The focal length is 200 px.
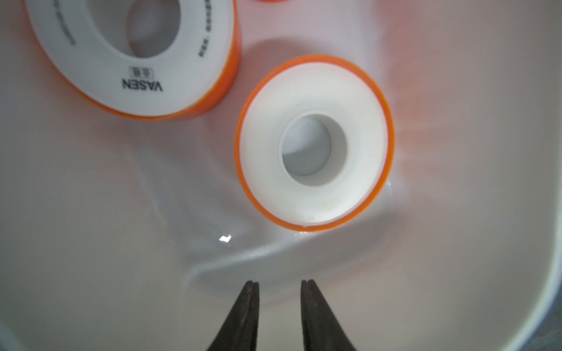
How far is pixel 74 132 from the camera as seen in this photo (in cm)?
8.0

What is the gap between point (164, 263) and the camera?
0.348ft

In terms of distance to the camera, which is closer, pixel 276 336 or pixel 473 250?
pixel 473 250

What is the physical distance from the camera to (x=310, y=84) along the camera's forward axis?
8.3 cm

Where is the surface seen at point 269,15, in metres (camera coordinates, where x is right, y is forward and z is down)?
(-0.005, 0.095, -0.073)

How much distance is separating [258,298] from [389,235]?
8.5 cm

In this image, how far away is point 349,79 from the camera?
0.08 metres

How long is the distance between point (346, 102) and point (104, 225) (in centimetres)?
11.5

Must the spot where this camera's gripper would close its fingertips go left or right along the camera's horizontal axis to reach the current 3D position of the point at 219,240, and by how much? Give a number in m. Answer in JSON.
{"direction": "left", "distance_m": 0.036}

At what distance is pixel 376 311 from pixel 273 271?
0.06 metres

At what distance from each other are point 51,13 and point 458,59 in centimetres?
14.1

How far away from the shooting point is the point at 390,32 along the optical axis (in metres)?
0.09

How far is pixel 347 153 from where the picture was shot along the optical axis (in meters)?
0.09

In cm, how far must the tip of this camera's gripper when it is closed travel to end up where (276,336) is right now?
3.0

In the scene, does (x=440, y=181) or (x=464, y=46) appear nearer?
(x=464, y=46)

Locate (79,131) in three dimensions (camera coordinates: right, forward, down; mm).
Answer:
(-83, 82, -18)

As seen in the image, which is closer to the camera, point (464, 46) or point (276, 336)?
point (464, 46)

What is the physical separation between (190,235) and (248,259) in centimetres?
3.7

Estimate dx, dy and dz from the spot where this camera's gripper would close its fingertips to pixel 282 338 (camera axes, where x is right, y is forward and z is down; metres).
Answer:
(0.002, 0.008, 0.029)

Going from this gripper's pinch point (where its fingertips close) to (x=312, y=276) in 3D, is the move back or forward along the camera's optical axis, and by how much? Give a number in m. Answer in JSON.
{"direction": "forward", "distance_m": 0.031}

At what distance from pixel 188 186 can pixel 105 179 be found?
0.115 ft

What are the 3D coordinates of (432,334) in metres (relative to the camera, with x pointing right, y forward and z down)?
(0.066, 0.085, 0.064)

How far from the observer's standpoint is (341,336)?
0.06 meters

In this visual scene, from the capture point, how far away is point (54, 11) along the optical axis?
6.6 centimetres

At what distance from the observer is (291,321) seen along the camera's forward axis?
109mm
